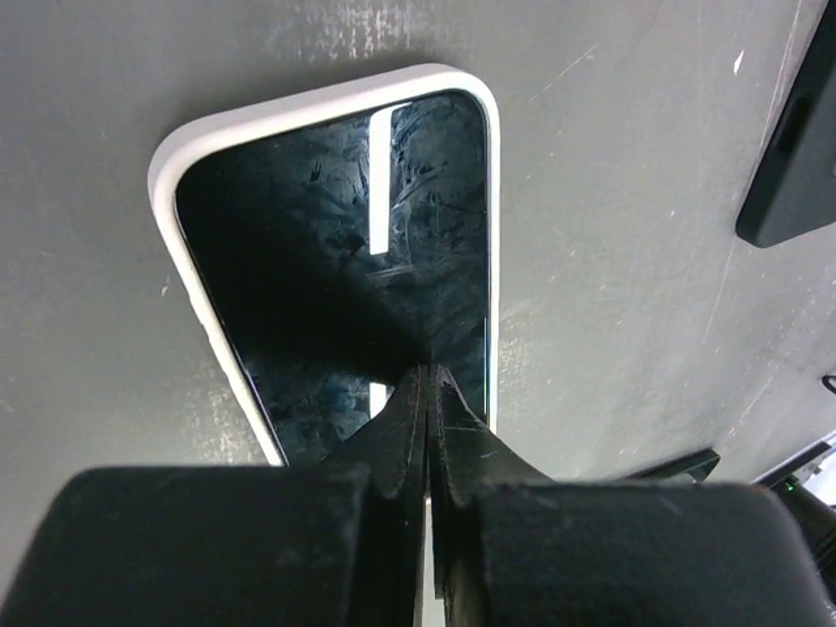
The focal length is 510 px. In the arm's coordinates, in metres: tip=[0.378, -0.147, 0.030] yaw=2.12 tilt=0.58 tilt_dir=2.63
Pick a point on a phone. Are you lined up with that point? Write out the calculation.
Phone: pixel (340, 263)
Spot straight below the gripper: (405, 353)
Offset right in the picture ≈ -0.022 m
Offset up in the picture ≈ 0.044 m
Picture right, in the arm's axes = (cos(yaw), sin(yaw)) = (cos(2.12), sin(2.12)) = (-0.522, 0.853)
Picture up, in the arm's axes = (-sin(yaw), cos(yaw)) = (-0.853, -0.522)
Move = offset right × picture right + offset up × picture up = -0.022 × (-0.522, 0.853) + 0.044 × (-0.853, -0.522) = (-0.026, -0.042) m
Goal = tip + move = (0.378, -0.147) + (-0.026, -0.042) = (0.352, -0.189) m
Length of the move = √((-0.026)² + (-0.042)²) = 0.049 m
Lined up (within 0.02 m)? 0.049 ≥ 0.02, so no
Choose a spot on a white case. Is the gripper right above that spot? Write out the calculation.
White case: pixel (176, 248)
Spot straight below the gripper: (405, 353)
Offset right in the picture ≈ -0.054 m
Offset up in the picture ≈ 0.056 m
Picture right, in the arm's axes = (cos(yaw), sin(yaw)) = (cos(2.12), sin(2.12)) = (-0.522, 0.853)
Picture up, in the arm's axes = (-sin(yaw), cos(yaw)) = (-0.853, -0.522)
Move = offset right × picture right + offset up × picture up = -0.054 × (-0.522, 0.853) + 0.056 × (-0.853, -0.522) = (-0.020, -0.075) m
Goal = tip + move = (0.378, -0.147) + (-0.020, -0.075) = (0.358, -0.222) m
Length of the move = √((-0.020)² + (-0.075)²) = 0.078 m
Lined up (within 0.02 m)? 0.078 ≥ 0.02, so no
